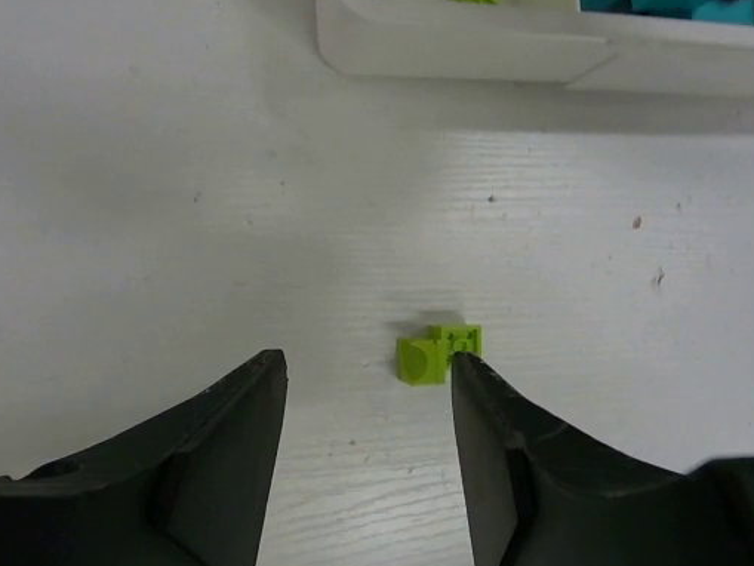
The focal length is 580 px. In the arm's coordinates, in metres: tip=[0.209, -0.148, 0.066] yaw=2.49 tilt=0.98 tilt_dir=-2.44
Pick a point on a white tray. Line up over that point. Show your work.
White tray: at (406, 33)
Where the gripper would land: (330, 354)
Error right in the picture ≈ 0.012 m
Error up in the picture ≈ 0.093 m
Picture right, in the arm's axes = (cos(yaw), sin(yaw)) = (cos(2.49), sin(2.49)) = (-0.795, 0.606)
Picture up, in the arm's axes = (-sin(yaw), cos(yaw)) = (-0.606, -0.795)
Move = error right × picture right + error up × picture up = 0.012 × (-0.795, 0.606) + 0.093 × (-0.606, -0.795) = (-0.066, -0.067) m
New position = tip + move = (0.209, -0.148) + (-0.066, -0.067) = (0.143, -0.215) m
Distance to move = √((-0.066)² + (-0.067)²) = 0.094 m
Lined up before moving (within 0.02 m)? 0.094 ≥ 0.02, so no
